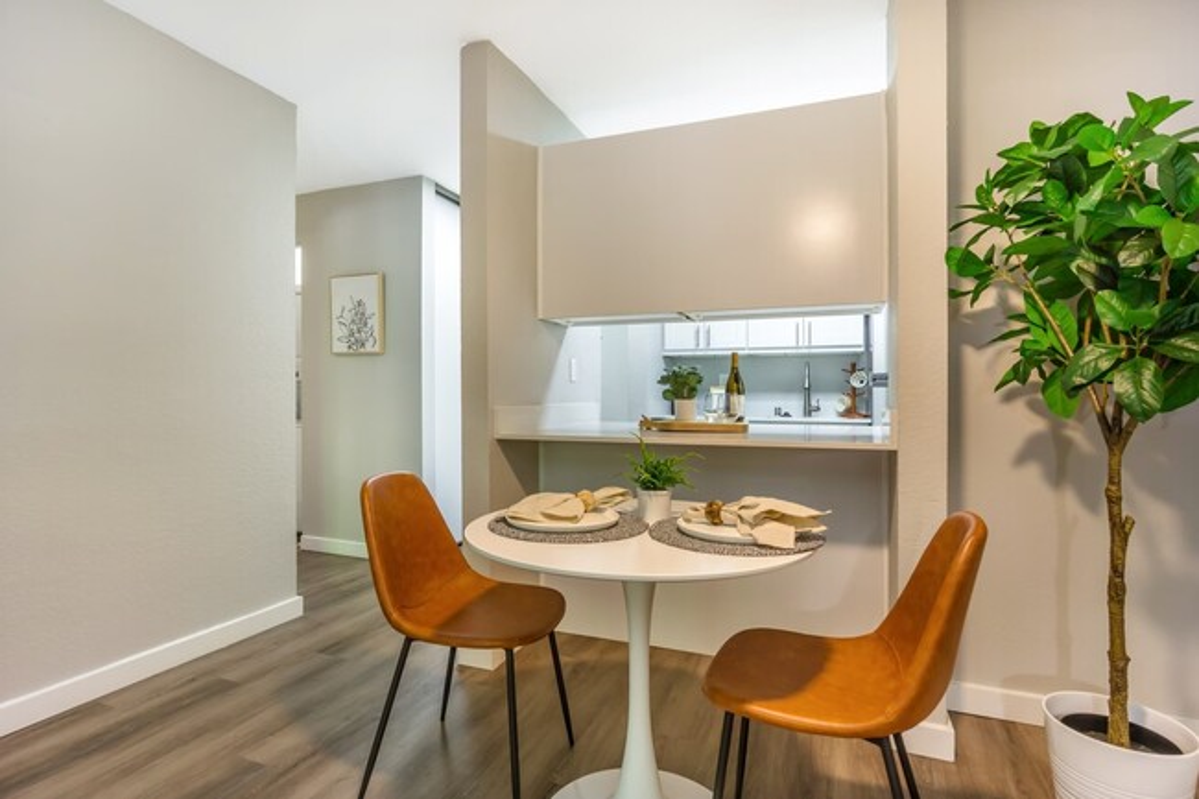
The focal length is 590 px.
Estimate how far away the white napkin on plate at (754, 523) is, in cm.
141.9
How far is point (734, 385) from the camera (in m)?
2.492
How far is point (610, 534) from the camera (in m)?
1.466
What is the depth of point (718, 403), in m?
2.582
